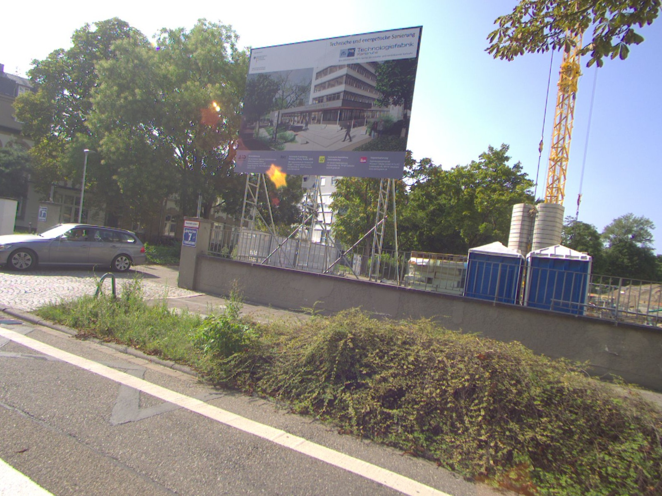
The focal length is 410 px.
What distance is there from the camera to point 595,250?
7222cm

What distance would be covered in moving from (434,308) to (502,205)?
24568 mm

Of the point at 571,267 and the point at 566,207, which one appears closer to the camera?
the point at 571,267

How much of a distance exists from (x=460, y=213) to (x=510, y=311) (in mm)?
25911

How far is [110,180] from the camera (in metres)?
24.8

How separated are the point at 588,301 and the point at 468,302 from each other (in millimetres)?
2429

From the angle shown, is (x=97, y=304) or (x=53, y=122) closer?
(x=97, y=304)

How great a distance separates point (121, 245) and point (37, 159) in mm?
20491

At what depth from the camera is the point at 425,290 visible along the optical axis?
8.64 m

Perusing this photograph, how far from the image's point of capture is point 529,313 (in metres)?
7.76

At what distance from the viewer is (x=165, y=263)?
18.4m

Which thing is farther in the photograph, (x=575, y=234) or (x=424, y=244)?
(x=575, y=234)

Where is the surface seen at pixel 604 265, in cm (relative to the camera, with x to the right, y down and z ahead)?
(4684, 296, 7183)

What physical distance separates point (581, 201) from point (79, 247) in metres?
35.3

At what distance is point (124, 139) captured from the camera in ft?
66.6

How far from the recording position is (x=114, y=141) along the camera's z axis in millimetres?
20074

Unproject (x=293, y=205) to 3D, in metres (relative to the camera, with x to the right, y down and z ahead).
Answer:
(-2.70, -2.94, 29.41)

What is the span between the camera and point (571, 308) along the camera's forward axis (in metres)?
7.61

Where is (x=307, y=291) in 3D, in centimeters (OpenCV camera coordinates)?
(-59, 102, 983)

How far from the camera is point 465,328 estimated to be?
8219mm

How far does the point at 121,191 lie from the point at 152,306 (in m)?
15.7

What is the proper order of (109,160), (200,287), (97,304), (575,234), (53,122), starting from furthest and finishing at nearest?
(575,234)
(53,122)
(109,160)
(200,287)
(97,304)

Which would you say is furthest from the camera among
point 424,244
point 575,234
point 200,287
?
point 575,234
